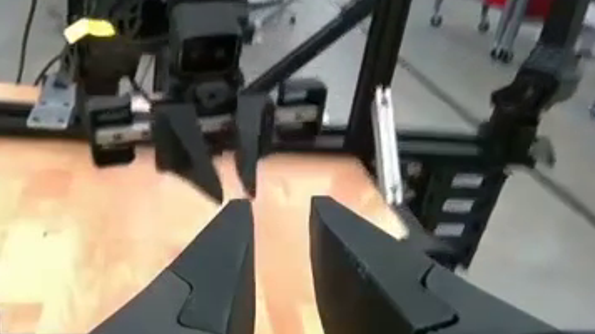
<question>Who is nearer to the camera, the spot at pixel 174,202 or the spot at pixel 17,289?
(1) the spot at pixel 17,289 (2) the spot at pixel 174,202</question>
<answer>1</answer>
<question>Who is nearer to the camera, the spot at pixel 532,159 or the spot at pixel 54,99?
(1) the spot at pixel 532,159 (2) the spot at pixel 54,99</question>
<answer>2</answer>
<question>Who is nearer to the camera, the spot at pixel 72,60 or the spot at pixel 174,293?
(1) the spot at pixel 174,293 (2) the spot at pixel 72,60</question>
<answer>1</answer>
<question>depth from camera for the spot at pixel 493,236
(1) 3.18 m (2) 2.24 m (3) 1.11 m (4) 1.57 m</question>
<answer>2</answer>
